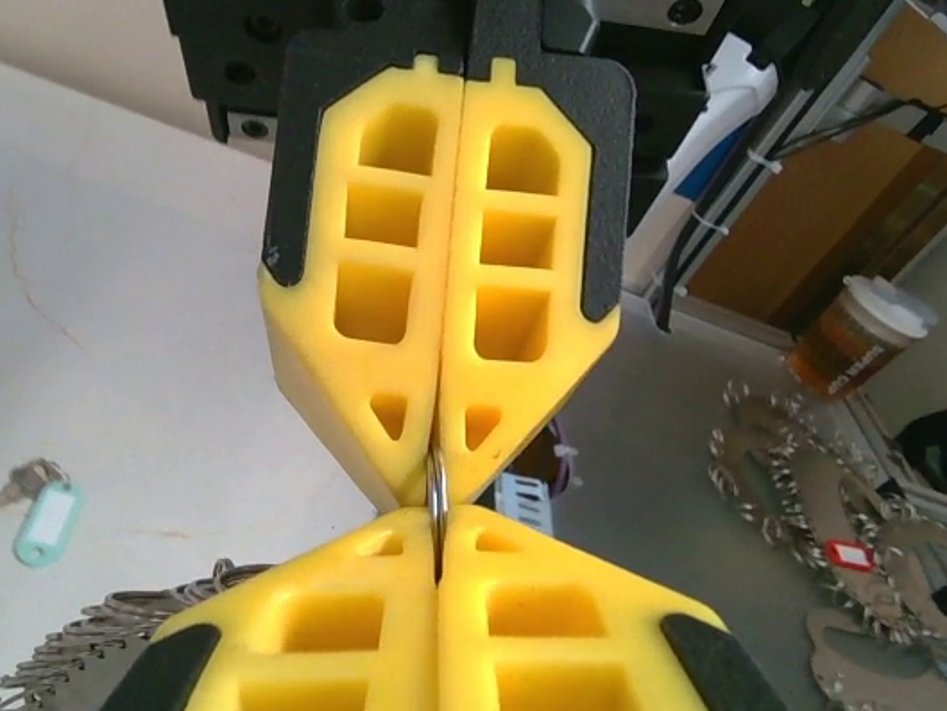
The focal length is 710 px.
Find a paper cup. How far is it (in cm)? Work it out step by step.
Position in the image: (858, 346)
Endpoints: (819, 392), (899, 288)
Size in pixels = sqrt((899 - 819)^2 + (392 - 288)^2) = 131 px
True size: about 14.2 cm
Distance from the camera = focal length * true size / size in pixels = 710 * 14.2 / 131 = 77.0 cm
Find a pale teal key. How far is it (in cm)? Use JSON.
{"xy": [43, 513], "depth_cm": 37.8}
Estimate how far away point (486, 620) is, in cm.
6.5
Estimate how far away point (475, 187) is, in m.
0.098
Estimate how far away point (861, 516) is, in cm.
63.9
